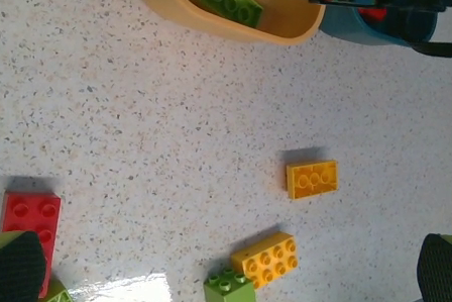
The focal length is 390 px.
Is the target, the yellow lego at column 266, row 261, left or right of where the fingers are?

Right

Is the gap between the fingertips and the red lego at column 28, row 211 smaller than 26 centimeters? Answer yes or no.

Yes

What forward advance puts the fingertips level with the green brick at column 230, row 294? Round it.

15 centimeters

How do I reposition the tool tip sideways and up or down so it's aimed at the green brick at column 230, row 294? Round it.

0 centimeters right, then 20 centimeters down

Along the direction of approach, how far does the yellow lego at column 266, row 261 lie ahead of the tips? Round it.

19 centimeters

